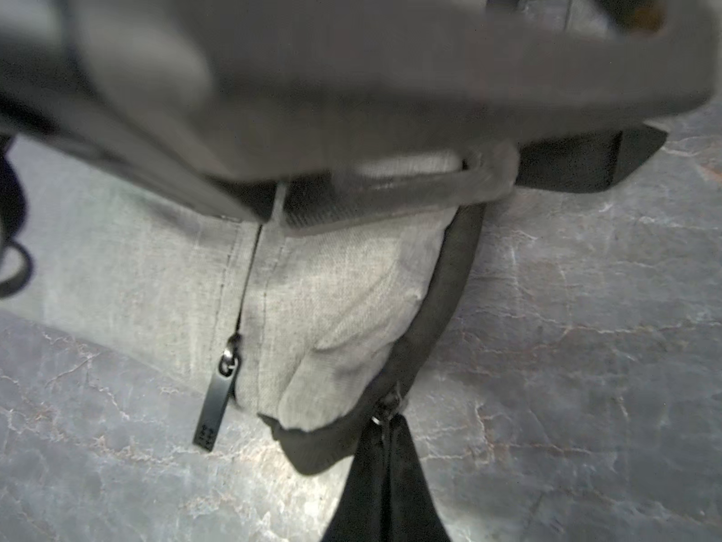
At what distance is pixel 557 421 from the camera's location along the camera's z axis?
0.376 ft

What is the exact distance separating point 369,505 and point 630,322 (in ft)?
0.39

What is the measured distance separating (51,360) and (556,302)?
0.33m

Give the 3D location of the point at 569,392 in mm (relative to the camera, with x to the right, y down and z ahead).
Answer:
(82, 44, 115)

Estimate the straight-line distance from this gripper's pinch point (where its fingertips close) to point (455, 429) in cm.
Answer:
4.8

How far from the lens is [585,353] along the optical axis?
116 mm

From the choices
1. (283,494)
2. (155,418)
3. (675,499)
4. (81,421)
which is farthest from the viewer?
(81,421)

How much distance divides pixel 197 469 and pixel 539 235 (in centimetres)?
20.5

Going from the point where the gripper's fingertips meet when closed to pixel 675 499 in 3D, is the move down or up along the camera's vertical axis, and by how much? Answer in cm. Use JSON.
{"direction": "down", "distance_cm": 2.3}

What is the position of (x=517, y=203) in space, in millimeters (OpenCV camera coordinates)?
(73, -30, 137)

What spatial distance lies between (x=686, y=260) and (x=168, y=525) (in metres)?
0.27

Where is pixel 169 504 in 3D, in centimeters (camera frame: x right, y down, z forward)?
(-10.2, 11.7, 17.1)

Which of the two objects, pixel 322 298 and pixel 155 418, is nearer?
pixel 322 298

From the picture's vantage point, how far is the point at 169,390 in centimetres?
18.8

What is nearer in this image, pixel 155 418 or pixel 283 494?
pixel 283 494

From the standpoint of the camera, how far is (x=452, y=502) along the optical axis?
0.399 feet

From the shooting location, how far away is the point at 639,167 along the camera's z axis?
0.12m

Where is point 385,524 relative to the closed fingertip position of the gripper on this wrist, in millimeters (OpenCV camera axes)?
(-1, -1, -33)

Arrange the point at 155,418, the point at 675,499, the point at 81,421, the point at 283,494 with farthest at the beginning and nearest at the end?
1. the point at 81,421
2. the point at 155,418
3. the point at 283,494
4. the point at 675,499

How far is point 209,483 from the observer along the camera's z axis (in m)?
0.16

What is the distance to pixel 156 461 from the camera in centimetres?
18.0

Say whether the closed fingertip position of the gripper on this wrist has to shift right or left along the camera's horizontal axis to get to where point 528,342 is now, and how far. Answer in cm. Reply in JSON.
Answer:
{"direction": "right", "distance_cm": 6.4}

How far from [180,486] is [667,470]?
0.721 feet

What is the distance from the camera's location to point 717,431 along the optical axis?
9.8 centimetres

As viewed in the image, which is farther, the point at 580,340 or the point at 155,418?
the point at 155,418

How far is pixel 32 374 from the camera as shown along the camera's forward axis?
0.781 ft

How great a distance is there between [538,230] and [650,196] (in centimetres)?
4.4
